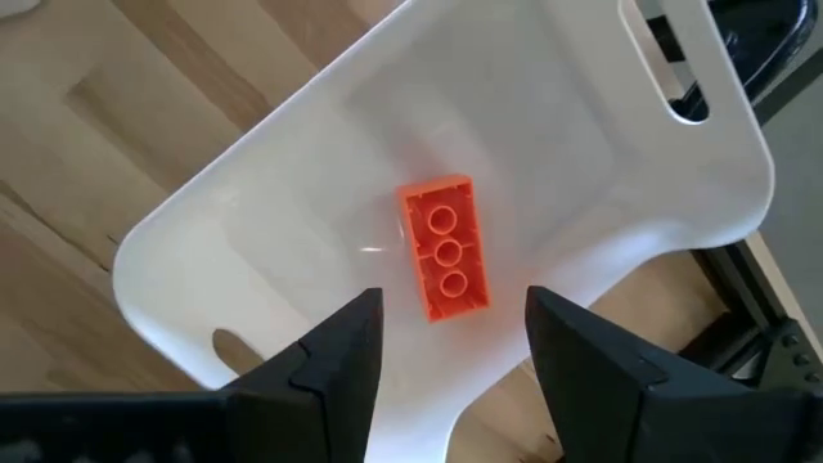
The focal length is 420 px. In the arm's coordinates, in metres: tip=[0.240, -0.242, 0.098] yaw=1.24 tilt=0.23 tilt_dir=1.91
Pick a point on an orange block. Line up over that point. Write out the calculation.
Orange block: pixel (439, 210)
Spot straight below the gripper: (410, 233)
Gap right in the image ≈ 0.013 m
Gap up in the image ≈ 0.010 m
Image right, in the arm's axes = (cos(yaw), sin(yaw)) = (cos(1.24), sin(1.24)) = (0.325, 0.946)
Image up, in the arm's axes = (-sin(yaw), cos(yaw)) = (-0.946, 0.325)
Move = gap right · image right + gap up · image up = 0.013 · (0.325, 0.946) + 0.010 · (-0.946, 0.325) = (-0.005, 0.016) m
New position = tip + move = (0.240, -0.242) + (-0.005, 0.016) = (0.235, -0.226) m
Length of the move = √((-0.005)² + 0.016²) = 0.017 m
Lined up before moving (within 0.02 m)? 0.017 < 0.02, so yes
